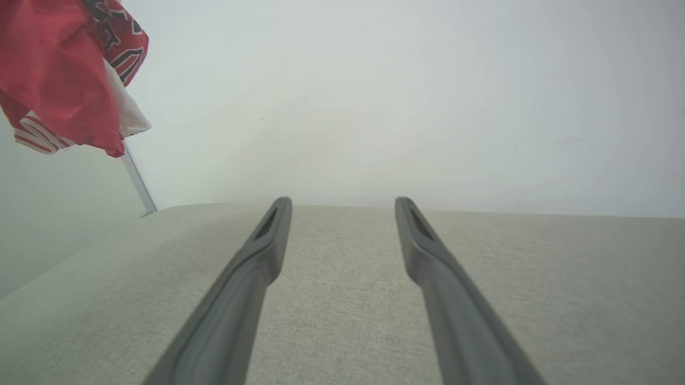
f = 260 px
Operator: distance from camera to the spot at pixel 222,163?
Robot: Roughly 0.756 meters from the viewpoint.
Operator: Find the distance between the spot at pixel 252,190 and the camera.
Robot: The depth is 0.756 meters.
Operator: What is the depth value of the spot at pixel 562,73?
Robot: Depth: 0.420 meters.
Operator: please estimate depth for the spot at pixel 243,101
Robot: The depth is 0.649 meters.
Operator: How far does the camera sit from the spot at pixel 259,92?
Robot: 0.625 meters.
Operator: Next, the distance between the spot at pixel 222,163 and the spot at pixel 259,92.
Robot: Looks like 0.253 meters.
